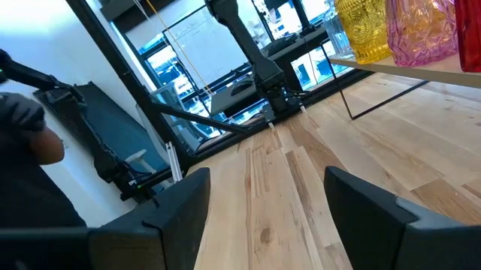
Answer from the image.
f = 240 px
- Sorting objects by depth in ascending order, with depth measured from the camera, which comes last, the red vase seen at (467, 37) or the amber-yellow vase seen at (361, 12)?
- the amber-yellow vase
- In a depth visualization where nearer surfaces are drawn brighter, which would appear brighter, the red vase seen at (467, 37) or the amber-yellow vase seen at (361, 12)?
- the red vase
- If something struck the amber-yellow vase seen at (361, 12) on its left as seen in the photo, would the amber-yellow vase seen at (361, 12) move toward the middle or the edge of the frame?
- the edge
